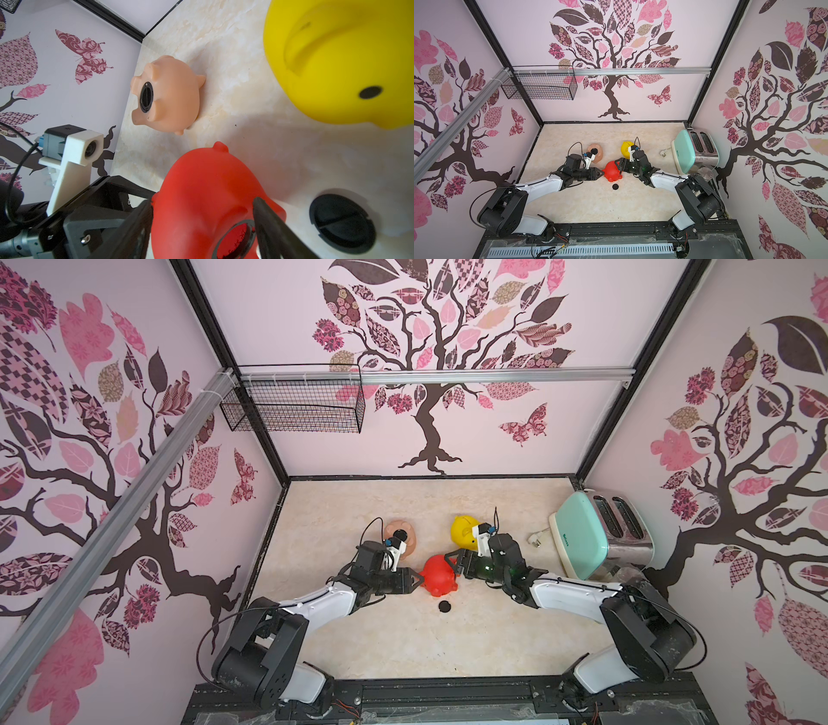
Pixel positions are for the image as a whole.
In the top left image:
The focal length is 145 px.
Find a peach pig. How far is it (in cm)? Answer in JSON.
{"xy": [173, 96], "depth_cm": 20.5}
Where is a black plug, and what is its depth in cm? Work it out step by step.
Position in the image: (341, 221)
Opposite edges: (327, 243), (357, 203)
Size in the image = √((357 - 327)² + (243 - 203)²) = 50 px
Physical size ≈ 3.7 cm
Depth = focal length × physical size / size in the image = 145 × 3.7 / 50 = 10.7 cm
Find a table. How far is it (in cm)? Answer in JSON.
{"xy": [223, 56], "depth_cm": 25.8}
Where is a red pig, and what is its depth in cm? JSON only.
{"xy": [201, 190], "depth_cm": 11.2}
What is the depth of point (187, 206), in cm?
10.5
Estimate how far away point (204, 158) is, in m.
0.135
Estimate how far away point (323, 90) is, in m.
0.083
